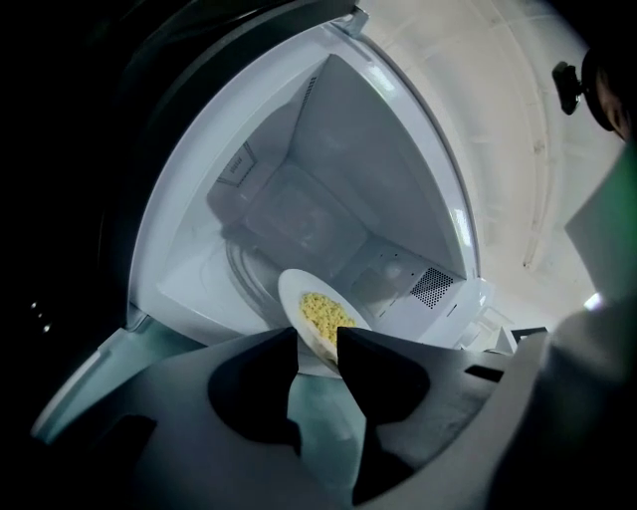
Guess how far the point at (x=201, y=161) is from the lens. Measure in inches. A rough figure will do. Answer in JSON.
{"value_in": 2}
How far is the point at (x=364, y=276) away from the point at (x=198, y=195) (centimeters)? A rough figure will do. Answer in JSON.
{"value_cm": 32}
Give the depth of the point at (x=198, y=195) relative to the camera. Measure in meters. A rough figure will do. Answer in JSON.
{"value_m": 0.07}
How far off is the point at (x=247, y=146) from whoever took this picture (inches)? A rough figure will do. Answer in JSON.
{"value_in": 5}
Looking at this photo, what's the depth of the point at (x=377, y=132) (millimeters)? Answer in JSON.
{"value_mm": 90}
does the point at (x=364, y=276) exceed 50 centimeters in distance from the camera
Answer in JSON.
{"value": false}
